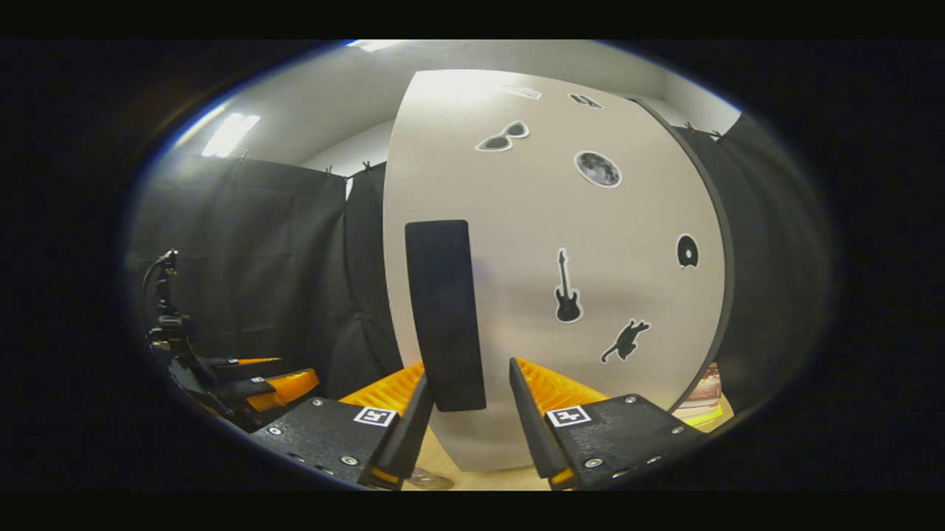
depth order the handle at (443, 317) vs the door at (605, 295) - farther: door
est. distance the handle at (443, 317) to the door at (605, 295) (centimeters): 11.8
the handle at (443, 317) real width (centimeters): 3.5
